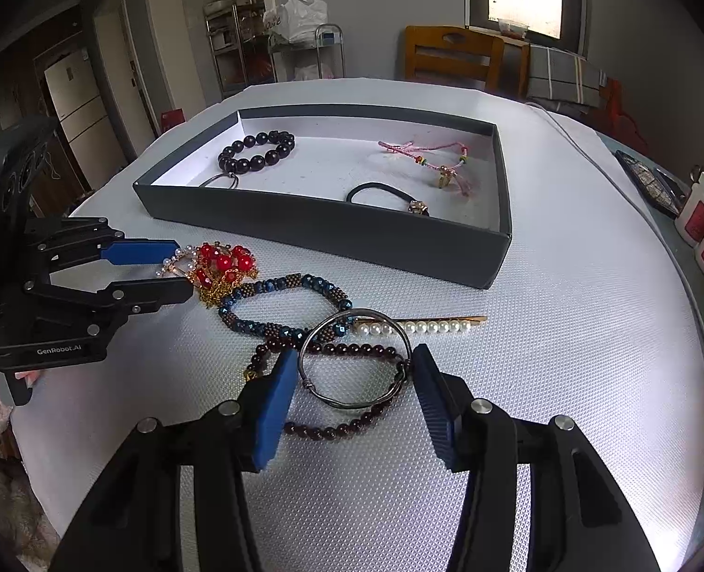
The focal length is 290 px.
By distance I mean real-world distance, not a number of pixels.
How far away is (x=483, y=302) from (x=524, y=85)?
1112mm

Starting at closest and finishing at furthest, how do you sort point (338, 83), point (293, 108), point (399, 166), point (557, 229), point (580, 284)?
point (580, 284) → point (557, 229) → point (399, 166) → point (293, 108) → point (338, 83)

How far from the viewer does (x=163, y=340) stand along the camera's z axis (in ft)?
0.470

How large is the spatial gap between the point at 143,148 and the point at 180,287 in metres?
3.534

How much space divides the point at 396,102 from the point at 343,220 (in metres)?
0.340

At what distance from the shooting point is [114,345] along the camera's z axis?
0.142 meters

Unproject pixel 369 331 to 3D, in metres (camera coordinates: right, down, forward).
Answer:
(0.008, 0.022, 0.138)

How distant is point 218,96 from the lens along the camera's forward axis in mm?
1977

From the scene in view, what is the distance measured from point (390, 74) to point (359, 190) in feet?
4.087

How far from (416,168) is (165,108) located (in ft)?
8.412

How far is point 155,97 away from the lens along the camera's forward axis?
1609mm

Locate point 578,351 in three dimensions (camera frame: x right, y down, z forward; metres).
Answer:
(0.125, 0.037, 0.120)

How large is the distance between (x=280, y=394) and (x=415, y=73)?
4.319 ft

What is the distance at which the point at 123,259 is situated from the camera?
0.152 m

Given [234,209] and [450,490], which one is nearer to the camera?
[450,490]

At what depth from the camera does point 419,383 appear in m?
0.101

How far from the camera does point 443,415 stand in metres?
0.071

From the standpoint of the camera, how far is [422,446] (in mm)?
104

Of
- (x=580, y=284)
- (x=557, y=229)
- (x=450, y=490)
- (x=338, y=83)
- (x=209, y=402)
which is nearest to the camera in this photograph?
(x=450, y=490)

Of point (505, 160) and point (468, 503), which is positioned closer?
point (468, 503)

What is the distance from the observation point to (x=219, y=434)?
0.198 ft

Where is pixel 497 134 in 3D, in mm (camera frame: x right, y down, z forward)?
(121, -125, 193)

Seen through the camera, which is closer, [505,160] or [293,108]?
[505,160]
